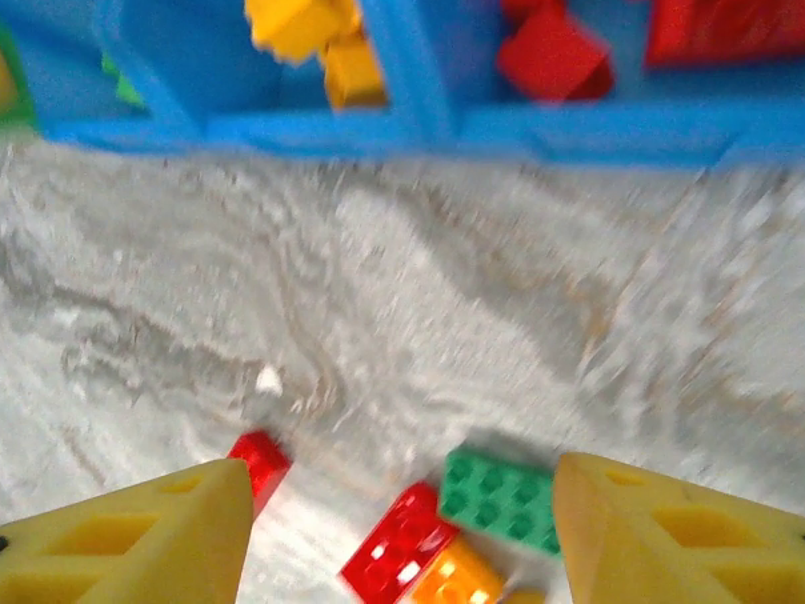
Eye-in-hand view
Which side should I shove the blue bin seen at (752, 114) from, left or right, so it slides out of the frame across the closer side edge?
left
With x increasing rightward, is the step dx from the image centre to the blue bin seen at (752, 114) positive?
yes
